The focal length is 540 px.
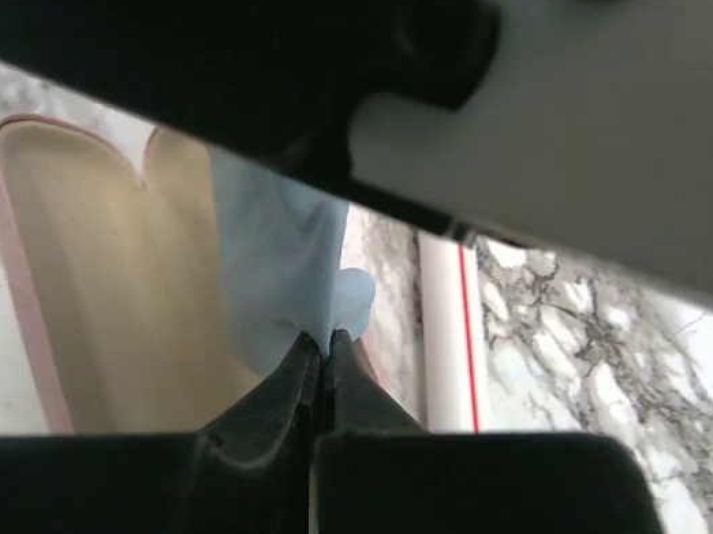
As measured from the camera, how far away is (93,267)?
210 millimetres

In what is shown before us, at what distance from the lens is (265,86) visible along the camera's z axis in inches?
1.34

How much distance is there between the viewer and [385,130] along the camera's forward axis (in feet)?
0.113

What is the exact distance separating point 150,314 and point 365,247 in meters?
0.100

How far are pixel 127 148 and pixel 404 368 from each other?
0.524ft

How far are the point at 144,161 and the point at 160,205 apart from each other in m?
0.022

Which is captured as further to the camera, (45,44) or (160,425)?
(160,425)

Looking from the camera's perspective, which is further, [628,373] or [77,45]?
[628,373]

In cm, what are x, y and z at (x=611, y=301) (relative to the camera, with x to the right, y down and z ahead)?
(13.5, 1.8, 28.3)

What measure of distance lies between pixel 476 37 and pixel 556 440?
0.025m

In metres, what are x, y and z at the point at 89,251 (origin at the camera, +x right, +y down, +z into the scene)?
(-0.106, -0.006, 0.211)

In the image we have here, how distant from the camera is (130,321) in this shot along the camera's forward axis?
21.0cm

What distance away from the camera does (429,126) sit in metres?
0.034

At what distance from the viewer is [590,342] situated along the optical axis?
0.268 meters

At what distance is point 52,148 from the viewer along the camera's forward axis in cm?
20.5

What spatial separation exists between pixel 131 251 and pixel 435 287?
0.420 ft

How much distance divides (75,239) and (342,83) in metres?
0.203

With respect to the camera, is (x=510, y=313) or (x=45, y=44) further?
(x=510, y=313)

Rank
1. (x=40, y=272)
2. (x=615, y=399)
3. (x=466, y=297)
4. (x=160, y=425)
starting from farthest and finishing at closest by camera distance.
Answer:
1. (x=615, y=399)
2. (x=466, y=297)
3. (x=160, y=425)
4. (x=40, y=272)

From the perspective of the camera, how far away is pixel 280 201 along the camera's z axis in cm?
13.2

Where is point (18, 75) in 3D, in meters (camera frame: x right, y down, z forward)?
(-0.155, -0.088, 0.242)

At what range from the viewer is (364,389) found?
98 mm

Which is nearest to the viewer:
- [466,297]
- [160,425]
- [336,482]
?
[336,482]
